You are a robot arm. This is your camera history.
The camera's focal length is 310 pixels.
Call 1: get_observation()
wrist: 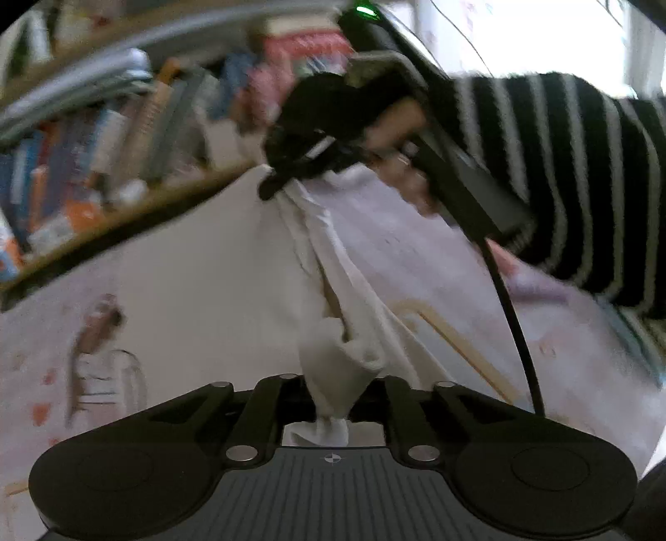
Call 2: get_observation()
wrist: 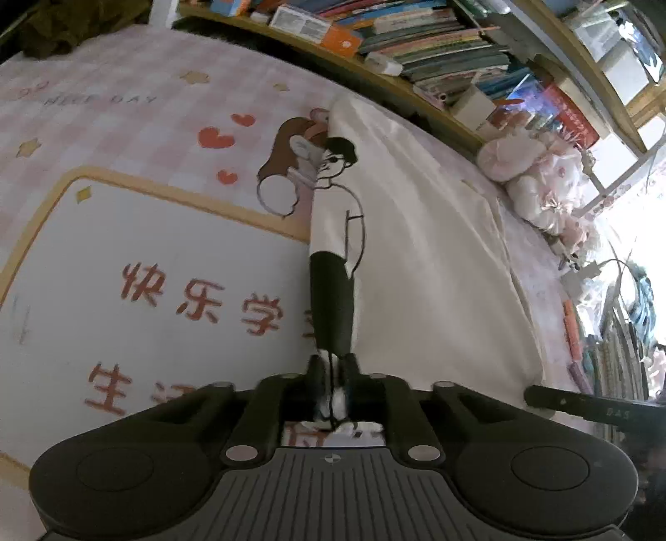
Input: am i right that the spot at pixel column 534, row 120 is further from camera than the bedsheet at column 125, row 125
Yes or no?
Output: Yes.
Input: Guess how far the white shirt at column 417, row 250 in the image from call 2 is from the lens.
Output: 233mm.
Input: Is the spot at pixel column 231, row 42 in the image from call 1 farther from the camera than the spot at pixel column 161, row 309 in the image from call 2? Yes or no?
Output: Yes.
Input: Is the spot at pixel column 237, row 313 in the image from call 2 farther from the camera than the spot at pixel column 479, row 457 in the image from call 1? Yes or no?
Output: Yes.
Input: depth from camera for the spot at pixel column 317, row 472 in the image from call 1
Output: 54mm.
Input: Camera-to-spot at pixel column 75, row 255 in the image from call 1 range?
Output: 372mm.
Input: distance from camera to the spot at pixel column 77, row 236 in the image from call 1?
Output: 365mm.
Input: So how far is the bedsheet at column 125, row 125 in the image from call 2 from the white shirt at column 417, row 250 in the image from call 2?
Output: 267mm.
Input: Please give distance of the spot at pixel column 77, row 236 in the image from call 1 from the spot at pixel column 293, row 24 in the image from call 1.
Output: 512mm.
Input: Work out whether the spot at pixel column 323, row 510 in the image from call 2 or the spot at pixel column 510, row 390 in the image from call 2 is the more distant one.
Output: The spot at pixel column 510, row 390 in the image from call 2.
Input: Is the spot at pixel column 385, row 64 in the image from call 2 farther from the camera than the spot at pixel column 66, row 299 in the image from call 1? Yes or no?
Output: Yes.
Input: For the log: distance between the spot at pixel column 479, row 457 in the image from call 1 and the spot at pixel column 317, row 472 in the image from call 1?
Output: 34mm.
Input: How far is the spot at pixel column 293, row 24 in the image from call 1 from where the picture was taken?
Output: 400mm.
